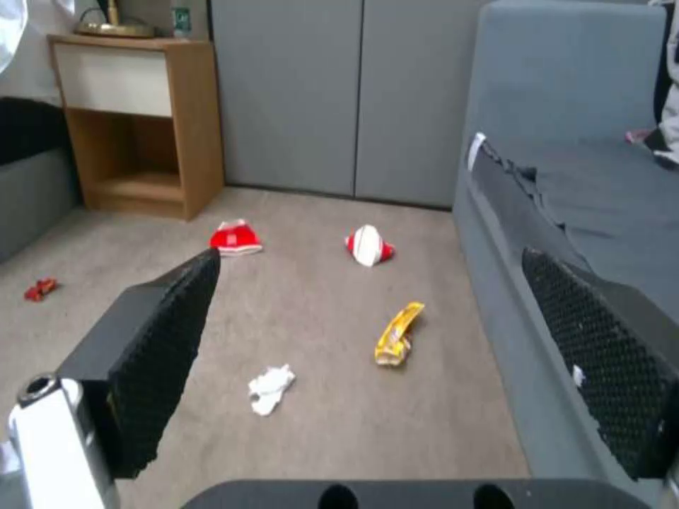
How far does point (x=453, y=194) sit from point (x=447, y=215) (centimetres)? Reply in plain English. A string stretched from point (x=447, y=215) to point (x=453, y=194) would measure 7.1 cm.
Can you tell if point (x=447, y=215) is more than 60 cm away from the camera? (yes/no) Yes
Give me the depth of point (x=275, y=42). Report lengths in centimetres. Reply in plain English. The range from the camera to point (x=275, y=42) is 125.9 cm.
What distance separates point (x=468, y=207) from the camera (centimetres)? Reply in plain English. The z-distance from the camera to point (x=468, y=207) is 96.6 cm.
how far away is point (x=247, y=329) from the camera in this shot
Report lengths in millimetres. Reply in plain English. The range from the camera to point (x=247, y=329) is 792 mm.
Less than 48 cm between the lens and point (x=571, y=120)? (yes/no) No
